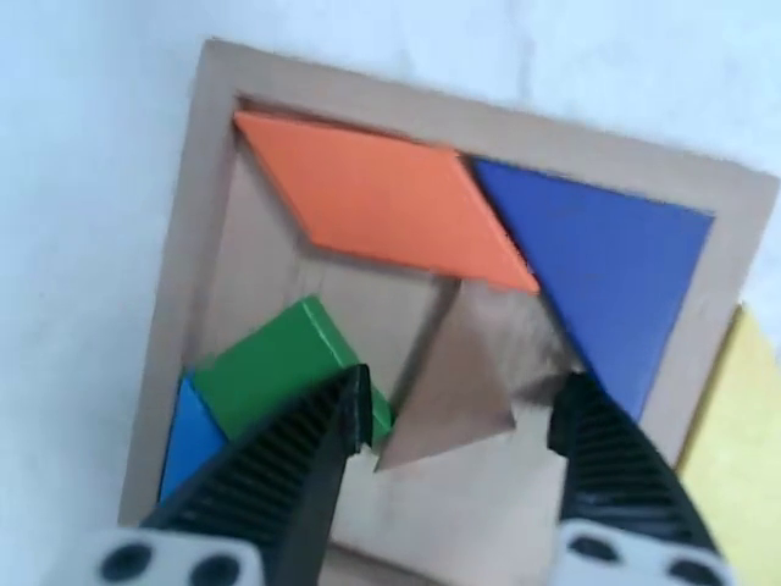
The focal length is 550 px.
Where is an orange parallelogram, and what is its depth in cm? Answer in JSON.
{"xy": [385, 202], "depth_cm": 11.8}
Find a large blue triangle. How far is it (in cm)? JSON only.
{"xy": [604, 275], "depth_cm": 11.4}
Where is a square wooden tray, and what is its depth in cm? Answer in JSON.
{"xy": [184, 244], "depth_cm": 13.0}
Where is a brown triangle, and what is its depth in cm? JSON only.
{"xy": [458, 368], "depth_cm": 12.4}
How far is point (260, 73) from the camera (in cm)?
11.8
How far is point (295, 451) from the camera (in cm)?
9.6
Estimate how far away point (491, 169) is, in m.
0.113
